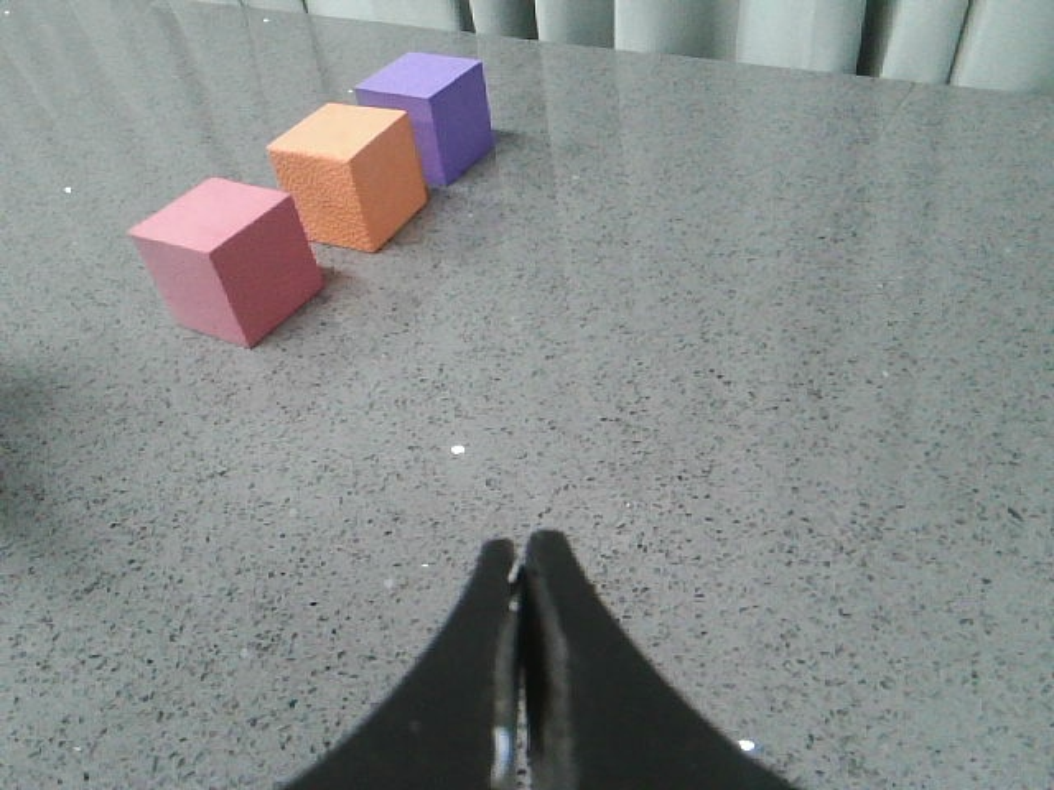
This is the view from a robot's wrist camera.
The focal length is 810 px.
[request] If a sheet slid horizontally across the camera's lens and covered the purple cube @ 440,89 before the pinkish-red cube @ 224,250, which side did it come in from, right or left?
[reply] right
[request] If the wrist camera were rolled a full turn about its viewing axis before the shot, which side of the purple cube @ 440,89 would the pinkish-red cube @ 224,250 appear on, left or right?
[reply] left
